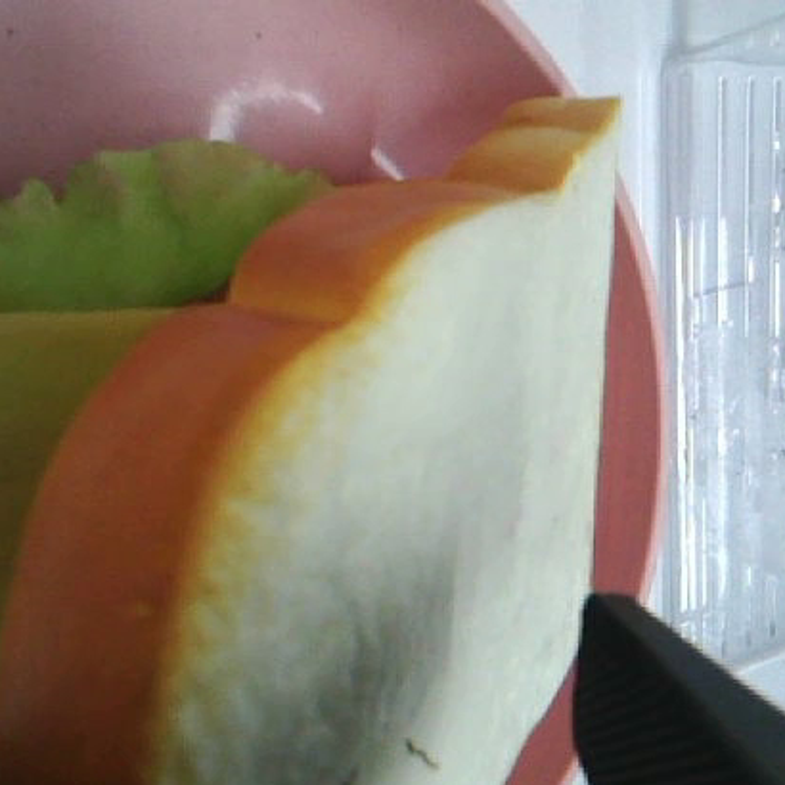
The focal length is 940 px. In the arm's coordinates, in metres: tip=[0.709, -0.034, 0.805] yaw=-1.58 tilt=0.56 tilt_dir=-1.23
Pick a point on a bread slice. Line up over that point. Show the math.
Bread slice: pixel (301, 583)
Going straight down, the gripper lands at: (165, 535)
Gap right in the picture ≈ -0.026 m (measured parallel to the ground, though from here the point appears right of the landing spot)
Gap up in the picture ≈ 0.027 m (measured parallel to the ground, though from here the point appears below the landing spot)
Picture right, in the arm's axes = (cos(yaw), sin(yaw)) = (cos(-1.58), sin(-1.58)) = (-0.009, -1.000)
Picture up, in the arm's axes = (-sin(yaw), cos(yaw)) = (1.000, -0.009)
Move = gap right * picture right + gap up * picture up = -0.026 * (-0.009, -1.000) + 0.027 * (1.000, -0.009) = (0.027, 0.026) m
Target = tip + move = (0.709, -0.034) + (0.027, 0.026) = (0.736, -0.008) m
Length of the move = sqrt(0.027^2 + 0.026^2) = 0.037 m
Lined up already (within 0.02 m)? 0.037 >= 0.02, so no
